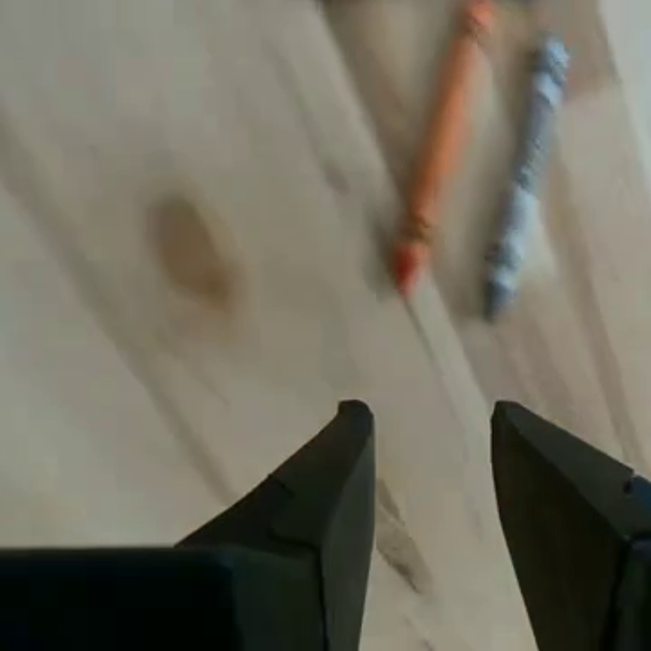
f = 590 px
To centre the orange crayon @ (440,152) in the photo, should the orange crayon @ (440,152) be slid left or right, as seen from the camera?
left
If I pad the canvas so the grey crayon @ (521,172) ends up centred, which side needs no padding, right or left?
left
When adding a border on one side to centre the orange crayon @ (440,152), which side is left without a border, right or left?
left
